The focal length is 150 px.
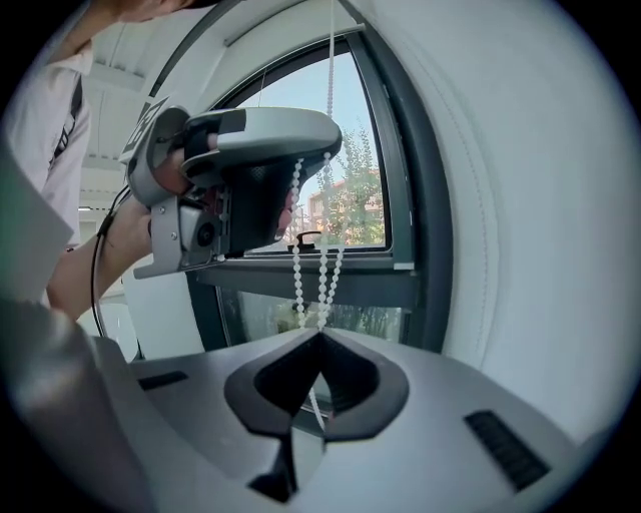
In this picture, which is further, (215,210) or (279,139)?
(215,210)

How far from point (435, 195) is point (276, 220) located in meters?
0.20

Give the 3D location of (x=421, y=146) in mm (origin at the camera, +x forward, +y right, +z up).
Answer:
(169, 145, 156)

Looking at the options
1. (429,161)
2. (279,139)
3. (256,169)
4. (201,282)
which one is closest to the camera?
(279,139)

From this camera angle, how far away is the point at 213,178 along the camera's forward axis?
10.9 cm

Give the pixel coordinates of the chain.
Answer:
[324,254]

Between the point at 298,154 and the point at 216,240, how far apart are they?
0.10 meters

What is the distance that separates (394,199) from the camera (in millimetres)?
224

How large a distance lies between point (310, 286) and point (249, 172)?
0.792ft

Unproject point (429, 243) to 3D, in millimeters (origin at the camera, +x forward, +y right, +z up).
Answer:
(179, 146, 13)

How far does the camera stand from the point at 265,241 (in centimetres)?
13.8

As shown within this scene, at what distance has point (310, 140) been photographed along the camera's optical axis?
98 mm

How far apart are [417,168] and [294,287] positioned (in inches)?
12.43

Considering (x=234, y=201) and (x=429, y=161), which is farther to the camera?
(x=429, y=161)

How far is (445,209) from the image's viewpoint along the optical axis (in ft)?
0.54

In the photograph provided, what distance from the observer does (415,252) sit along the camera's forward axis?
220mm

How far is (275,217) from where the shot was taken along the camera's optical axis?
0.431 ft

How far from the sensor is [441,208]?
0.550ft
